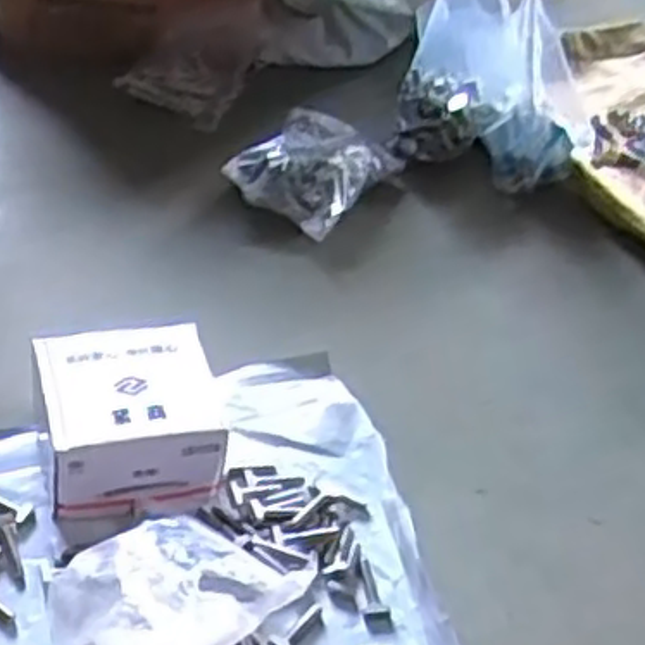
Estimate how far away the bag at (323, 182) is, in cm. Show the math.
Edge pixels: (252, 206), (349, 123)
True size ≈ 14.5 cm
Size in the image = sqrt((349 - 252)^2 + (206 - 123)^2) = 128 px
Focal length ≈ 1030 px
Depth = focal length * true size / size in the image = 1030 * 14.5 / 128 = 116.7 cm
